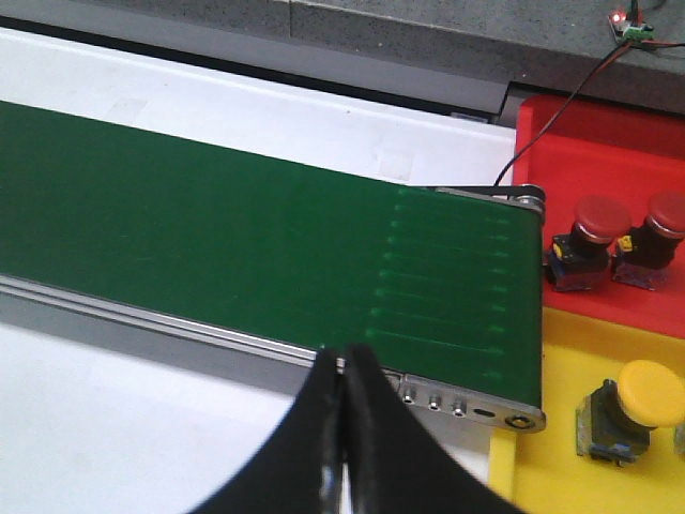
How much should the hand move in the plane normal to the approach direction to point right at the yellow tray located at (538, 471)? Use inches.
5 in right; 7 in down.
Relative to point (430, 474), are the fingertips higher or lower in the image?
Higher.
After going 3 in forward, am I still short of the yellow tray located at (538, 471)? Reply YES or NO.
YES.
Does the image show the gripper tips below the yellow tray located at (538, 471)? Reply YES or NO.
NO.
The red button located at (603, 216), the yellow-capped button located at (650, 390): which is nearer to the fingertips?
The yellow-capped button.
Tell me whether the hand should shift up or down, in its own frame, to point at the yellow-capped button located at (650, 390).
Down.
